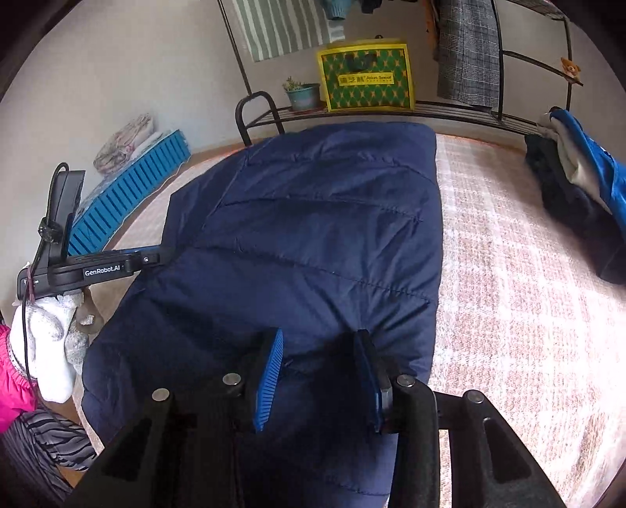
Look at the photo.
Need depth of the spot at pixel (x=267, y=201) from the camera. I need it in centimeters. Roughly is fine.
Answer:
about 19 centimeters
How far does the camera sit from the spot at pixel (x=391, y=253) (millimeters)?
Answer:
about 138 millimeters
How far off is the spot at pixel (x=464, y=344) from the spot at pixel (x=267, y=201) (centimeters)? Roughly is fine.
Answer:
about 18 centimeters
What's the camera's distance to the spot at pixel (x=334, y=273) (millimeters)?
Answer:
about 136 millimeters
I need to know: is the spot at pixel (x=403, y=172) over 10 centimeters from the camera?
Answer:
yes
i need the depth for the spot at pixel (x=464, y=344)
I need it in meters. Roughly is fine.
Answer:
about 0.14 meters
